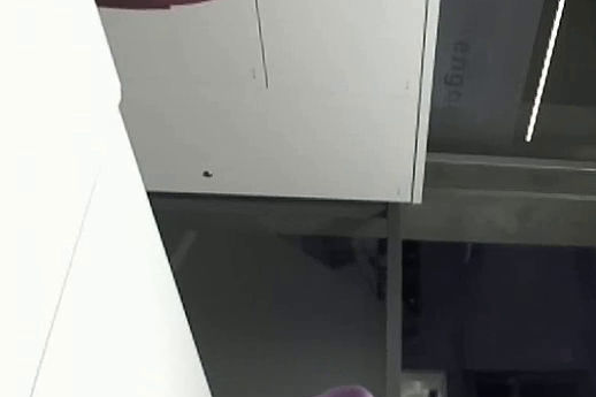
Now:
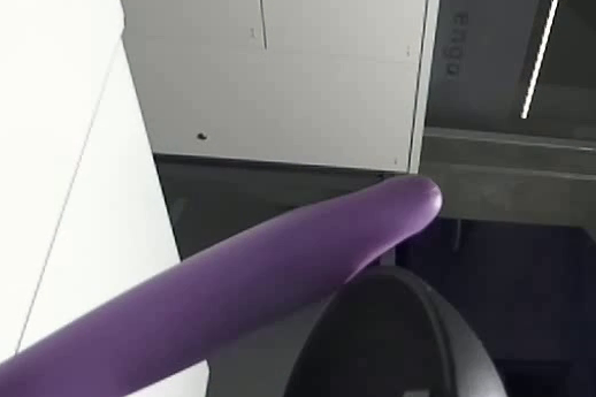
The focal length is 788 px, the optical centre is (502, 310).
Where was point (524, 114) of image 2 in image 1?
[528, 137]
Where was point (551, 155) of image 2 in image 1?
[556, 177]
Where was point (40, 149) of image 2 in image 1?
[39, 233]
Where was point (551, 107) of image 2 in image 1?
[555, 128]
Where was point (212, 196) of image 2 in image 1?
[219, 229]
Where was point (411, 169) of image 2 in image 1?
[415, 199]
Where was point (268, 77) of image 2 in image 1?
[271, 116]
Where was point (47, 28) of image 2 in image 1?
[44, 115]
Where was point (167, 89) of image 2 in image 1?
[172, 130]
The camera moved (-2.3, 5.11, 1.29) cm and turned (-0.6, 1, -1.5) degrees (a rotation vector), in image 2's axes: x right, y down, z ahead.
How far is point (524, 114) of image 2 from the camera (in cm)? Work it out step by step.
Match in image 1: (528, 137)
Lens distortion: small
Corrected for the turn = (528, 137) rotated by (0.6, -1, 1.5) degrees = (519, 129)
Parallax in y = 129 - 114 = 15 px
Pixels from centre = 129 - 310 = -181 px
Depth = (focal length * move down - pixels from centre * move ahead) / parallax = (788 * 5.11 - (-181) * 1.29) / 15 = (4026.68 - (-233.49)) / 15 = 4260.17 / 15 = 284.0 cm
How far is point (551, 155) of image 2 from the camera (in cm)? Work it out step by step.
Match in image 1: (556, 177)
Lens distortion: small
Corrected for the turn = (556, 177) rotated by (0.6, -1, 1.5) degrees = (546, 170)
Parallax in y = 170 - 155 = 15 px
Pixels from centre = 170 - 310 = -140 px
Depth = (focal length * move down - pixels from centre * move ahead) / parallax = (788 * 5.11 - (-140) * 1.29) / 15 = (4026.68 - (-180.6)) / 15 = 4207.28 / 15 = 280.5 cm
